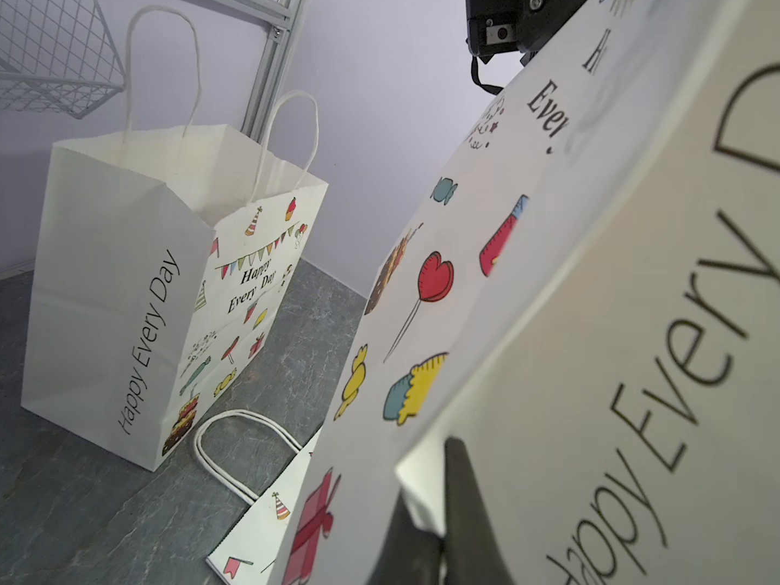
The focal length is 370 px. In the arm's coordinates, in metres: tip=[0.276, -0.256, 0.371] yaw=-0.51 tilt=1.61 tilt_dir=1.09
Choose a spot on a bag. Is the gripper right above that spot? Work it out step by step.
Bag: pixel (179, 216)
Going straight down, the gripper lands at: (428, 461)
Gap right in the image ≈ -0.174 m
Gap up in the image ≈ 0.206 m
Image right, in the arm's axes = (cos(yaw), sin(yaw)) = (cos(-0.51), sin(-0.51)) = (0.873, -0.488)
Image up, in the arm's axes = (-sin(yaw), cos(yaw)) = (0.488, 0.873)
Move = gap right × image right + gap up × image up = -0.174 × (0.873, -0.488) + 0.206 × (0.488, 0.873) = (-0.051, 0.265) m
Goal = tip + move = (0.276, -0.256) + (-0.051, 0.265) = (0.225, 0.009) m
Distance to move = √((-0.051)² + 0.265²) = 0.270 m
Lined up (within 0.02 m)? 0.270 ≥ 0.02, so no
